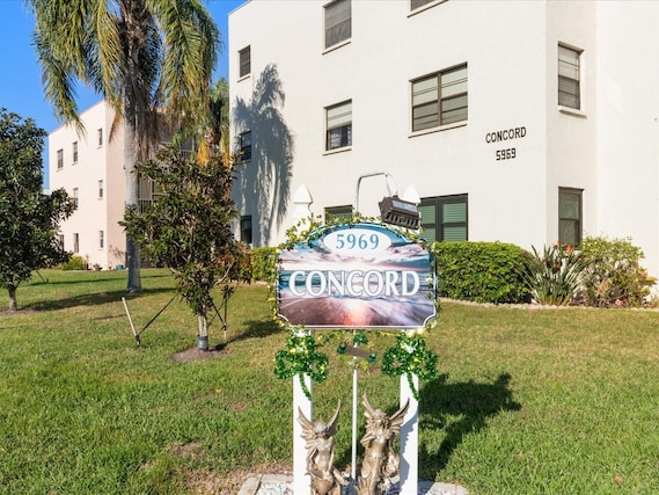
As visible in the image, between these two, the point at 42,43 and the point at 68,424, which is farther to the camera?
the point at 42,43

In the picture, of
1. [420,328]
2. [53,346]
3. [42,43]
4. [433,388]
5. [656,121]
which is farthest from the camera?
[42,43]

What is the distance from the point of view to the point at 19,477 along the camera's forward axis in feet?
11.8

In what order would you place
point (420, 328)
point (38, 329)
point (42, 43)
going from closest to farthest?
1. point (420, 328)
2. point (38, 329)
3. point (42, 43)

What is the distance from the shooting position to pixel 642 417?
4390mm

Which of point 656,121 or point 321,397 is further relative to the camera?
point 656,121

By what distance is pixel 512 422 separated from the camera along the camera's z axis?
438 centimetres

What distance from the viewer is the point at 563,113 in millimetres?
11049

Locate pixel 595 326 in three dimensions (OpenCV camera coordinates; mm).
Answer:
(4281, 1266, 8424)

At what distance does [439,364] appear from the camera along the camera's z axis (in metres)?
6.21

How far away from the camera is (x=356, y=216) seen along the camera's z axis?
3.03 metres

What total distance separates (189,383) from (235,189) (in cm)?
1558

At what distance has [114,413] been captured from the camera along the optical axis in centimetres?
478

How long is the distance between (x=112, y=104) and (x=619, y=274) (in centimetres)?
1279

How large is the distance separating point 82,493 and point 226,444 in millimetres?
1033

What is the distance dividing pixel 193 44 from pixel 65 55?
3.08 meters

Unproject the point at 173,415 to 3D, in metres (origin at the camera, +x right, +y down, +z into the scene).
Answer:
(-1.37, 1.48, 4.71)

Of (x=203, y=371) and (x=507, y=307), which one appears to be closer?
(x=203, y=371)

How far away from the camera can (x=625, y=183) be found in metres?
11.3

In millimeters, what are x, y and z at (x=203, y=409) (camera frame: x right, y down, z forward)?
(-1150, 1479, 4881)

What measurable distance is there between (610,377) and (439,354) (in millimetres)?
1978

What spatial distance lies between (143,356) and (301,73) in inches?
485

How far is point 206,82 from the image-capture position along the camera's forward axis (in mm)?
14142
